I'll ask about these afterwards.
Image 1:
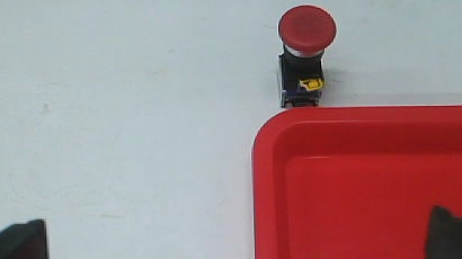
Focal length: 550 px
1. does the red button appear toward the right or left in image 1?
right
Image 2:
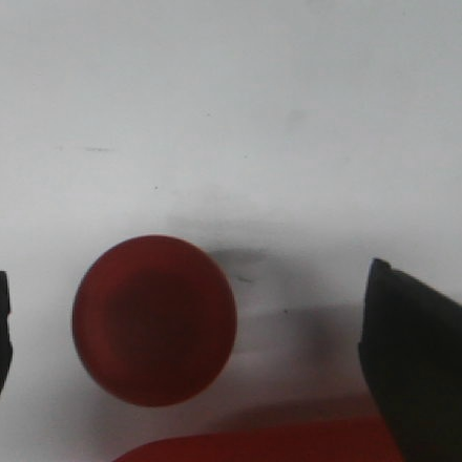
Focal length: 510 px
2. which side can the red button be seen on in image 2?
left
